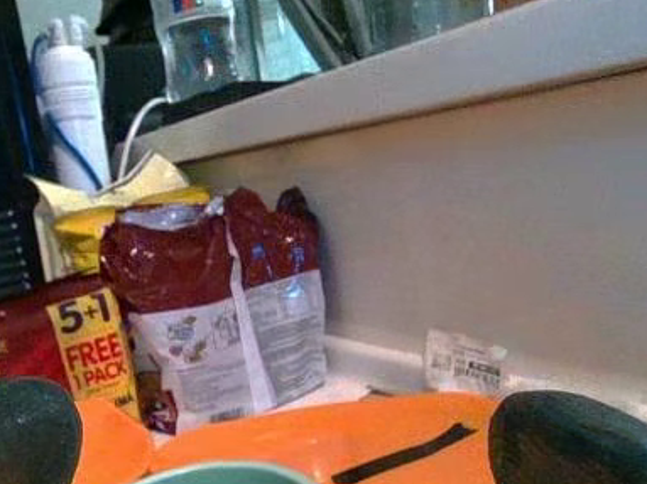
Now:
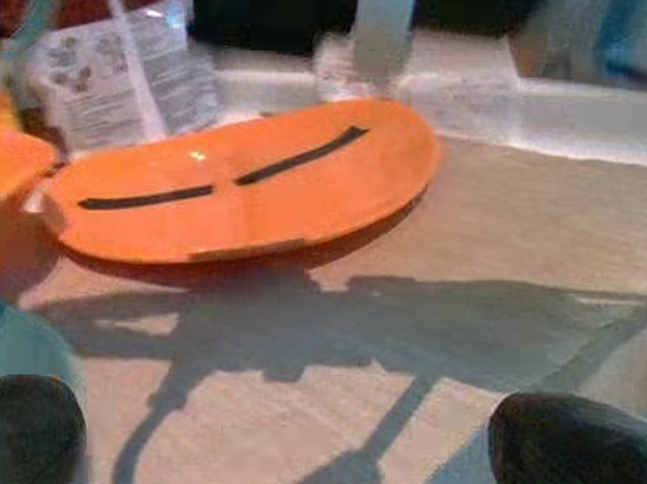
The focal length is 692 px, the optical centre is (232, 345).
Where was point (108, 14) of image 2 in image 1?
[229, 294]
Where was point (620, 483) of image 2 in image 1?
on the gripper
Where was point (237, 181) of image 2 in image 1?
[335, 477]
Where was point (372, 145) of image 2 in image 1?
[478, 453]
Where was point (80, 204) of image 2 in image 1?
out of view
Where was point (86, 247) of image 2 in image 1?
out of view
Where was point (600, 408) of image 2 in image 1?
on the gripper
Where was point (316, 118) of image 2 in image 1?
[423, 408]
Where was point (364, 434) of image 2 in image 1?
out of view
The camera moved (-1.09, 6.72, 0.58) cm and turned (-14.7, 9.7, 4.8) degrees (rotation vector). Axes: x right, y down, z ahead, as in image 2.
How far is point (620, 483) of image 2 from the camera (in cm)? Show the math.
In image 1: it moves with the camera, so can't triangulate
Estimated depth ≈ 7.2 cm
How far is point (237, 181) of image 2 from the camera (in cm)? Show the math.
In image 1: (335, 477)
Lens distortion: small
Corrected for the turn = (335, 477) rotated by (14.7, -9.7, -4.8) degrees = (219, 293)
Disparity in y = 293 - 181 = 112 px
Pixels from centre = 293 - 345 = -52 px
Depth = (focal length × move down - pixels from centre × move ahead) / disparity = (692 × 6.72 - (-52) × 0.58) / 112 = (4650.24 - (-30.16)) / 112 = 4680.4 / 112 = 41.8 cm
